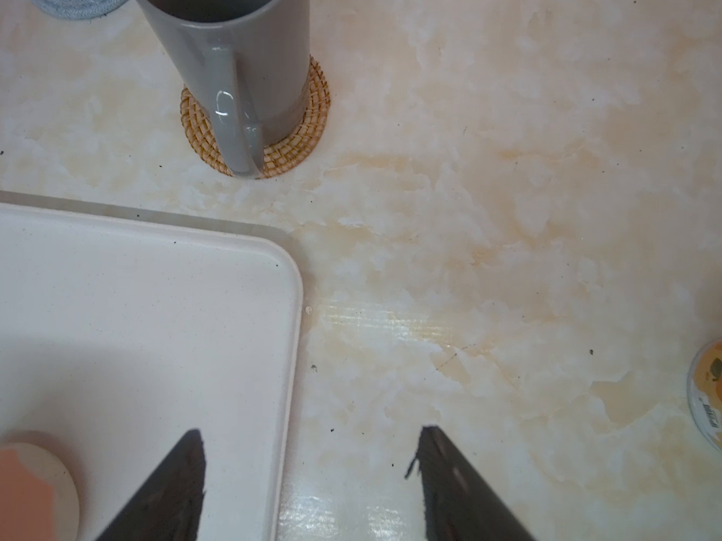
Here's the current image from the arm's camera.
Would the gripper still be short of the golden woven rattan coaster seen at column 296, row 144 after advancing 30 cm in the direction it points?
no

What vertical correction in the tool frame aligns the tool tip with the golden woven rattan coaster seen at column 296, row 144? No need to be exact.
up 3 cm

